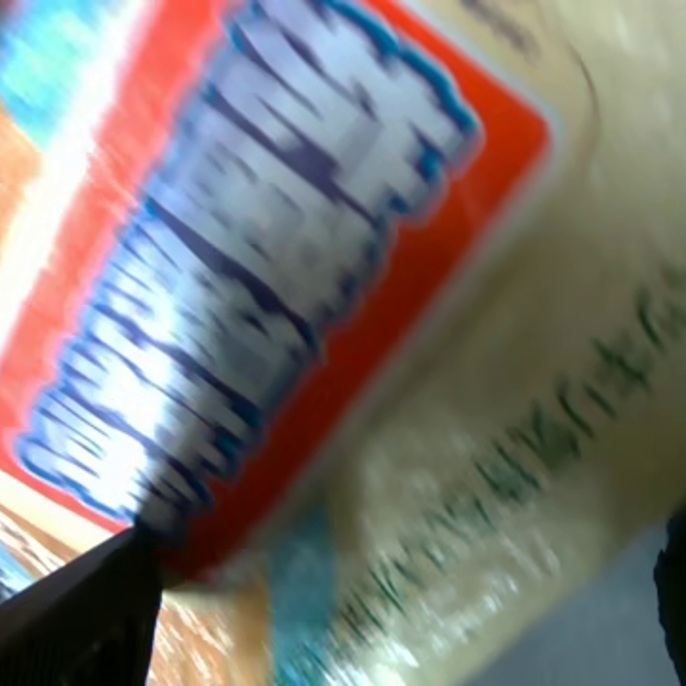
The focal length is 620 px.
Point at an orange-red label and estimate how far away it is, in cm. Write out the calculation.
Pixel: (328, 151)
Edge pixels: (98, 161), (380, 369)
Size in the image = sqrt((380 - 98)**2 + (369 - 161)**2) = 350 px
Physical size ~ 4.0 cm
Depth = focal length * physical size / size in the image = 620 * 4.0 / 350 = 7.1 cm
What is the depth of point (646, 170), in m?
0.061
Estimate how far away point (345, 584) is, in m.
0.087
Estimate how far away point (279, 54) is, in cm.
6.3
